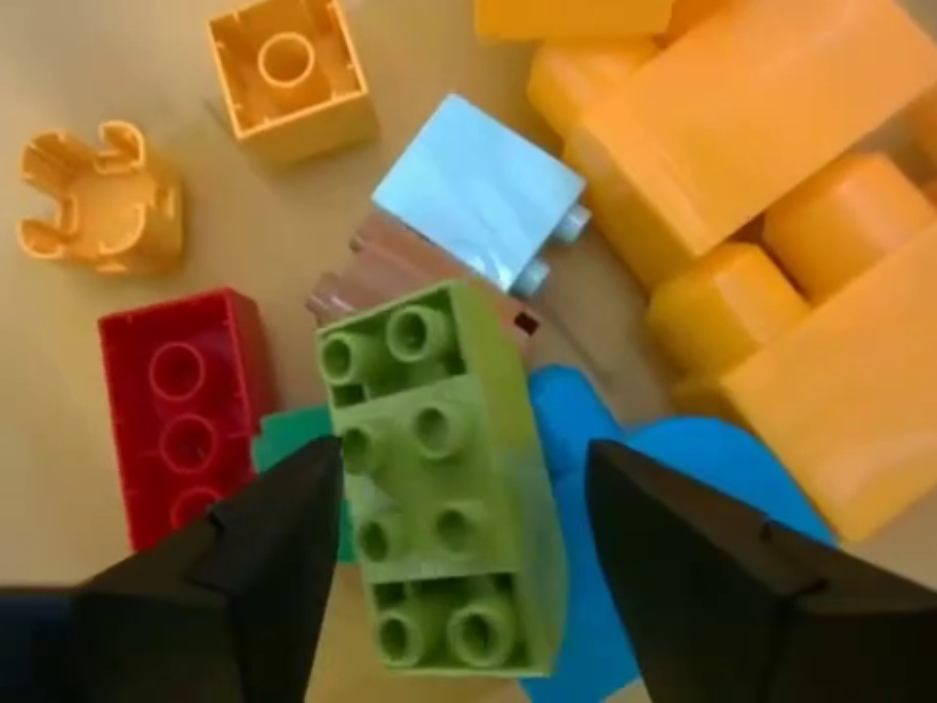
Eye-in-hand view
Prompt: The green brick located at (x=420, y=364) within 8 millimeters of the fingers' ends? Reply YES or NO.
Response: NO

